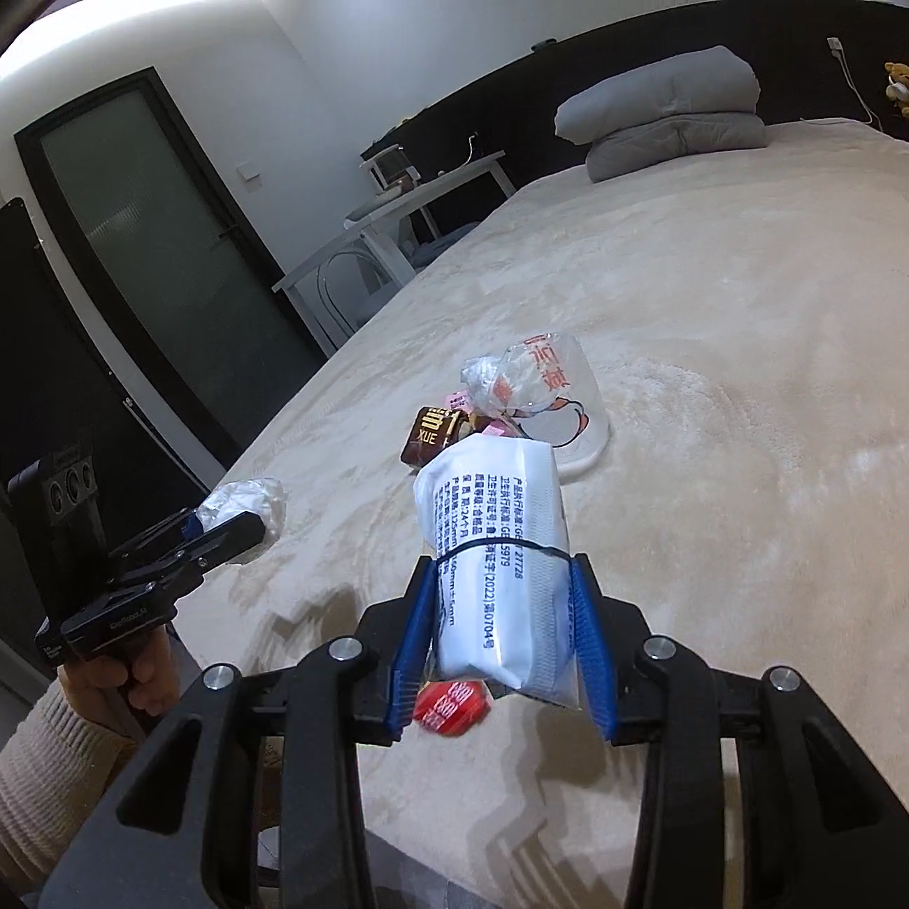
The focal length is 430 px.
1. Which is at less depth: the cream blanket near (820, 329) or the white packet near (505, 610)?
Looks like the white packet.
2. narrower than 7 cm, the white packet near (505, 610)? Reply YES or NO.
YES
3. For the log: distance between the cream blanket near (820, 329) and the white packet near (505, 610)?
That's roughly 320 mm.
